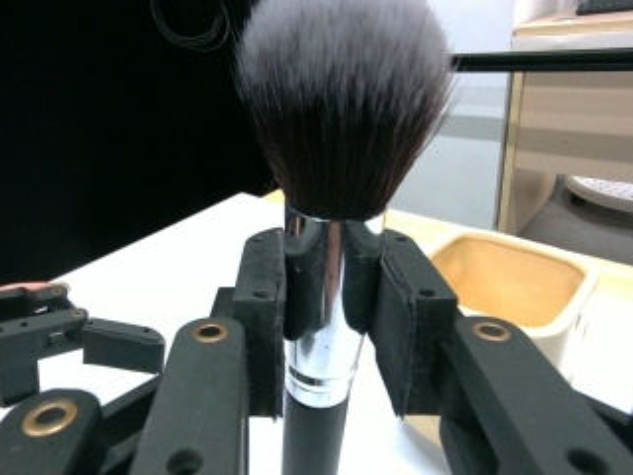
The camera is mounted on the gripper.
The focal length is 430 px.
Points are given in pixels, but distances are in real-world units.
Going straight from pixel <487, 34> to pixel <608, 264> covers 1034mm.
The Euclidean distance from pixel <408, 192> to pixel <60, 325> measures 1599mm.
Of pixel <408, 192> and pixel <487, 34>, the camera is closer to pixel <487, 34>.
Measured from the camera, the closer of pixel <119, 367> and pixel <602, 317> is pixel <119, 367>.
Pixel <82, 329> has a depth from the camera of 209mm.
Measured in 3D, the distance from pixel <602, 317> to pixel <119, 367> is 353mm.
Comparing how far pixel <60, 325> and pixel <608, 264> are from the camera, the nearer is pixel <60, 325>.
